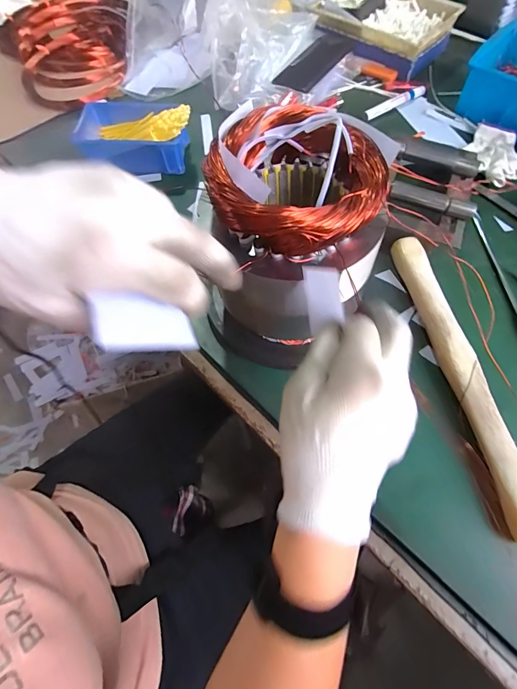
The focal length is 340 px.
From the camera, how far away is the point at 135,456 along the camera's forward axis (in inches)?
21.65

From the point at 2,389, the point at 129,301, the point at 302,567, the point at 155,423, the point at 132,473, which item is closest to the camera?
the point at 129,301

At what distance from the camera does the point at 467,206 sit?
40.7 centimetres

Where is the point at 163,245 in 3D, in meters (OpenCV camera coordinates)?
(-0.045, -0.049, 0.166)

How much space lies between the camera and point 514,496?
0.963 feet

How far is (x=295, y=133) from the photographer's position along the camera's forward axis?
26.7 centimetres

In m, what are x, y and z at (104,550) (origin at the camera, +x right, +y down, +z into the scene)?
(-0.163, 0.219, 0.408)

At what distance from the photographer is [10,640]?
0.213 m

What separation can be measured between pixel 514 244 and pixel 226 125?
0.423 metres

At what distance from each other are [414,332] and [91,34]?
86.4cm

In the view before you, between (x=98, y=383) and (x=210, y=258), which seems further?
(x=98, y=383)

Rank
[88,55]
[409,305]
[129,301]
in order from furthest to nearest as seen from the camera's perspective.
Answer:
[88,55] → [409,305] → [129,301]

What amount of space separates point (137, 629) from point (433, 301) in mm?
468

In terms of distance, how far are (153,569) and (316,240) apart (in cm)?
42.5

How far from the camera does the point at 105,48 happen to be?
671 mm

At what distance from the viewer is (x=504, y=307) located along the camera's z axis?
15.54 inches

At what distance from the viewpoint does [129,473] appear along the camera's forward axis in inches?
20.87

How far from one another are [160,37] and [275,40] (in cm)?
24.9

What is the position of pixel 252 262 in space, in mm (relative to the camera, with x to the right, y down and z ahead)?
(-3, -63, 253)

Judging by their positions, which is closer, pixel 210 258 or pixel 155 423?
pixel 210 258

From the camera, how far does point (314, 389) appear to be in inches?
7.47

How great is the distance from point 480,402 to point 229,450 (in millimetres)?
874

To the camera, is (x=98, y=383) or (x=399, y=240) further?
(x=98, y=383)
